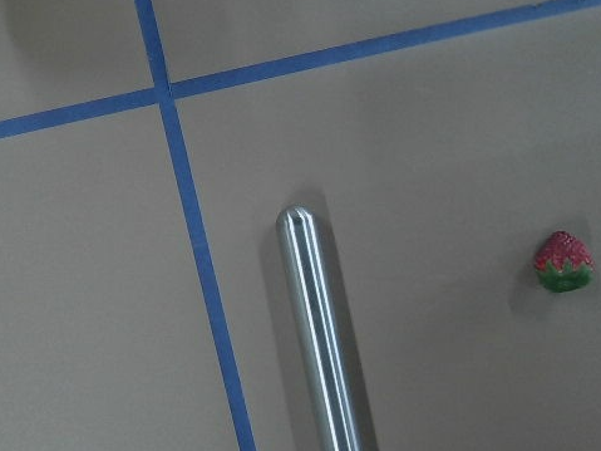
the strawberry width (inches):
1.2
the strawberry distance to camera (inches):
13.3
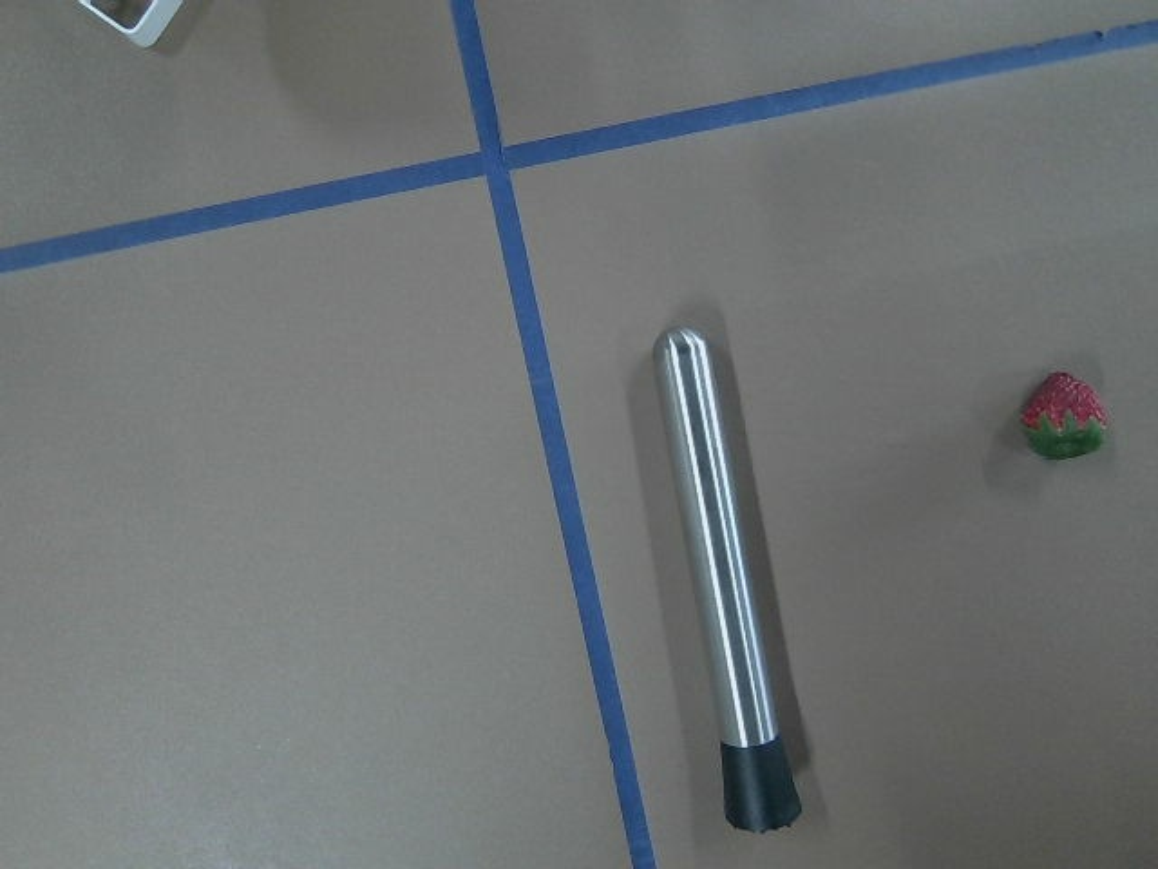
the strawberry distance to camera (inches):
13.5
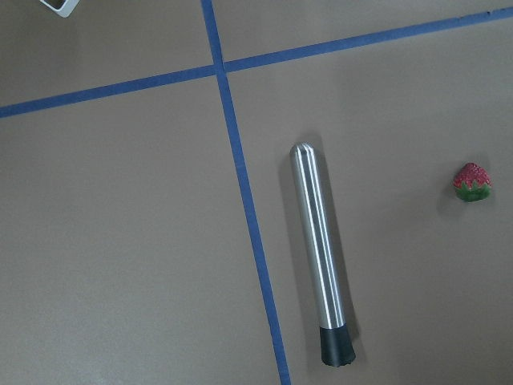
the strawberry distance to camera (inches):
13.4
